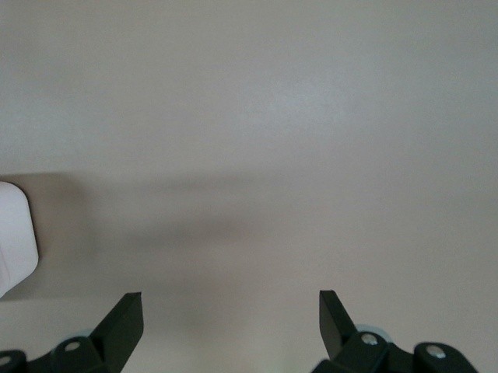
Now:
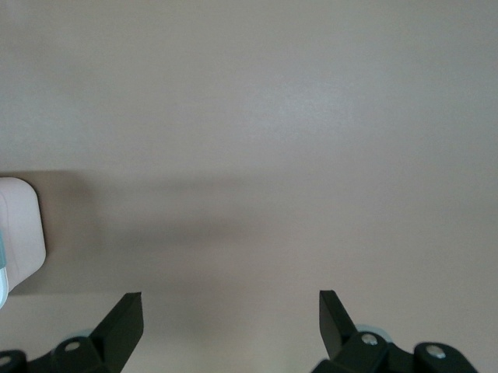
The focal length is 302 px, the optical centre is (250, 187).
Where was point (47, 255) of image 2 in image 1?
[39, 259]
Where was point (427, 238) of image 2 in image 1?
[422, 232]
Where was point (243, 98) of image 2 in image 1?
[232, 94]
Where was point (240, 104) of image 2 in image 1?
[229, 101]
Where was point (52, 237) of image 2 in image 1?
[44, 240]
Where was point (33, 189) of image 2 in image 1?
[22, 192]
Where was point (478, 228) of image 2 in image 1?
[474, 219]
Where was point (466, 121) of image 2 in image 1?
[459, 112]
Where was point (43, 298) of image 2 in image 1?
[37, 302]
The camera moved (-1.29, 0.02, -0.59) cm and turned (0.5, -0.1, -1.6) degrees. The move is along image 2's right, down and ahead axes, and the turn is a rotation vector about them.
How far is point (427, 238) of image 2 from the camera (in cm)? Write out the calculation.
Same point in image 1: (422, 232)
Lens distortion: small
Corrected for the turn = (422, 232) rotated by (-0.5, 0.1, 1.6) degrees = (422, 240)
Disparity in x = 422 - 427 = -5 px, too small to triangulate
Depth by eye: about 59.0 cm
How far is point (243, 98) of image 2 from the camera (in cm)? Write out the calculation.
Same point in image 1: (232, 94)
Lens distortion: small
Corrected for the turn = (232, 94) rotated by (-0.5, 0.1, 1.6) degrees = (235, 96)
Disparity in x = 235 - 243 = -8 px, too small to triangulate
Depth by eye: about 55.5 cm
